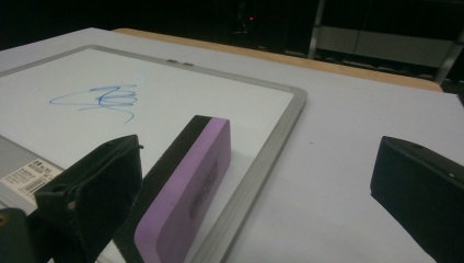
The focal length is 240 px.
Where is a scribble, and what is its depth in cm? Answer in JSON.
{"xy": [115, 98], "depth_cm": 31.6}
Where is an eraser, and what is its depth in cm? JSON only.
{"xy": [153, 239], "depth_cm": 10.3}
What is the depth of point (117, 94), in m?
0.323
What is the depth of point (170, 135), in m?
0.256
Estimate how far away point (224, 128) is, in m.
0.187
